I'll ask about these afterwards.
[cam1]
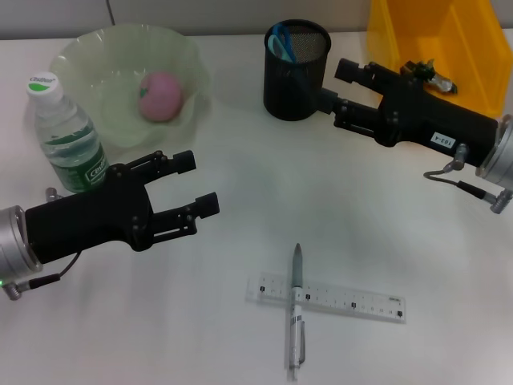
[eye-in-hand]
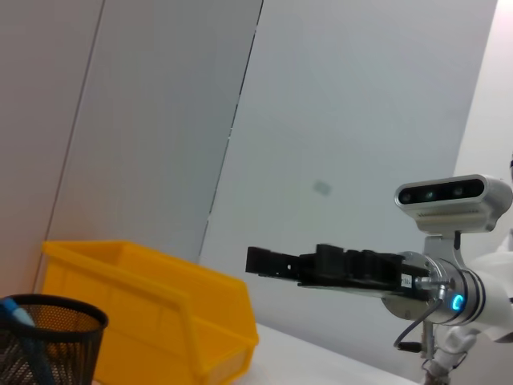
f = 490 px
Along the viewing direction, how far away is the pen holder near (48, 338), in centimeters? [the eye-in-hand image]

33.7cm

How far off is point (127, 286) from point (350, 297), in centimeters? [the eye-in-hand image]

47.7cm

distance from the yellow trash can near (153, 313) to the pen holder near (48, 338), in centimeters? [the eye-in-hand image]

14.2cm

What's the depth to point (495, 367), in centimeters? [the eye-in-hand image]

209.7cm

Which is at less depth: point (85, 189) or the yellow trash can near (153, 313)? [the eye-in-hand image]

the yellow trash can near (153, 313)

